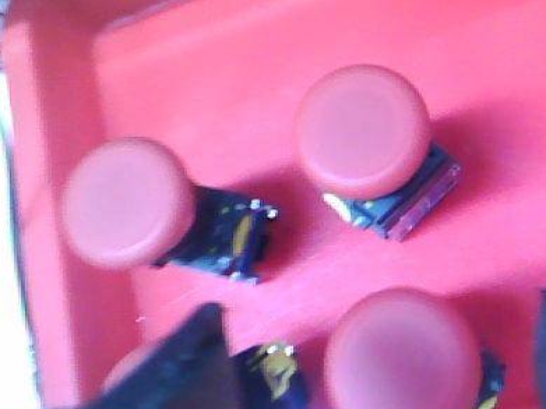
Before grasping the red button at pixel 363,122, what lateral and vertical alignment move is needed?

left: 0.7 cm, up: 1.6 cm

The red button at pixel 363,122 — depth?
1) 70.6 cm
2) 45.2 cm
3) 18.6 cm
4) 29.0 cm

3)

